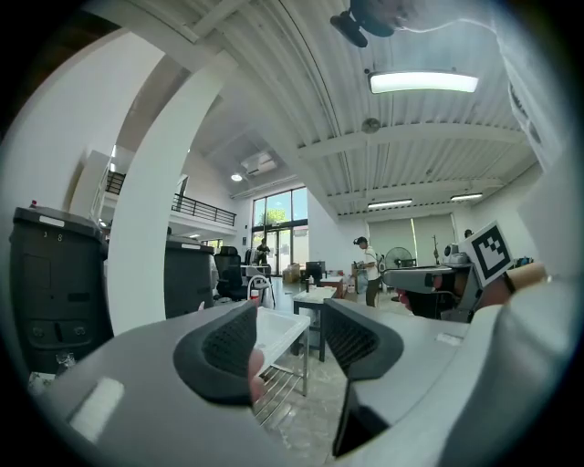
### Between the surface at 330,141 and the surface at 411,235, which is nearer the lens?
surface at 330,141

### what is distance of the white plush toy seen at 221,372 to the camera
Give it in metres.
Can't see any white plush toy

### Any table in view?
Yes

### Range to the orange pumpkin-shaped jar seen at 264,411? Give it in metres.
Not in the image

